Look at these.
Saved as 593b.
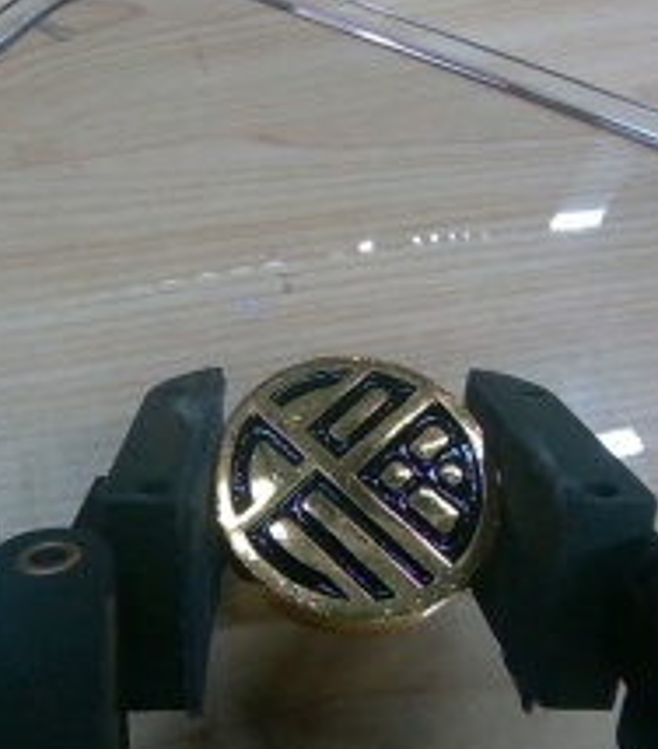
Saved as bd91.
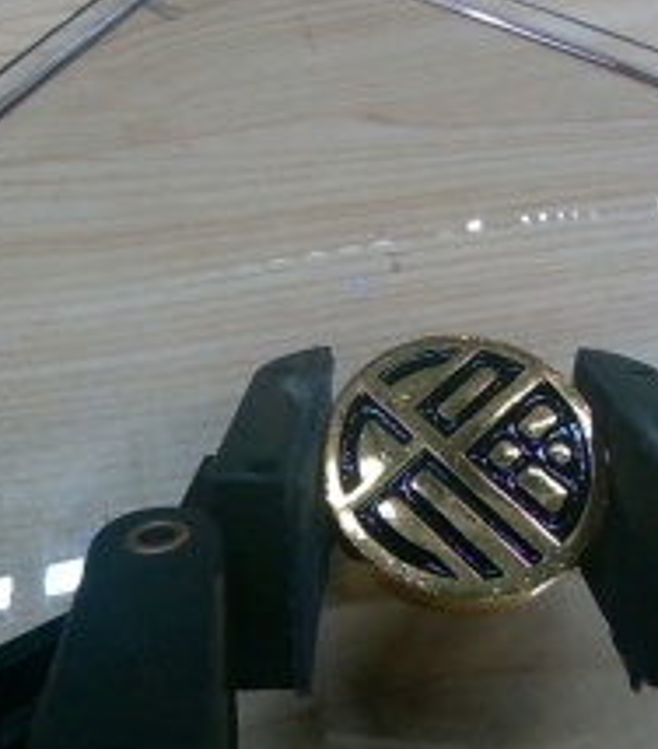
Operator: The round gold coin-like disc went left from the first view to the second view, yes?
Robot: No
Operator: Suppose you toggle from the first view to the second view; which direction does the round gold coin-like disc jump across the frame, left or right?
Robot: Right
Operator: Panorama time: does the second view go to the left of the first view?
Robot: Yes
